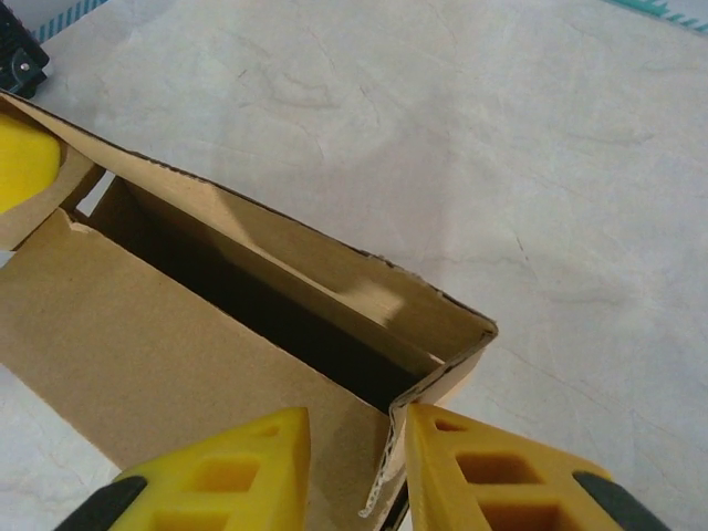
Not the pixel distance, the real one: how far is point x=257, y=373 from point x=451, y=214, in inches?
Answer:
About 8.8 in, straight-line.
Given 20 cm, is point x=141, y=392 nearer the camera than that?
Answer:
yes
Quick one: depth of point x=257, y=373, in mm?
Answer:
119 mm from the camera.
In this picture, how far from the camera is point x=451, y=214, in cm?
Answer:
Around 31.0 cm.
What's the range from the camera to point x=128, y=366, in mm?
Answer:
I'd estimate 124 mm.
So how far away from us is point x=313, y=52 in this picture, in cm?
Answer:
Estimated at 40.3 cm.
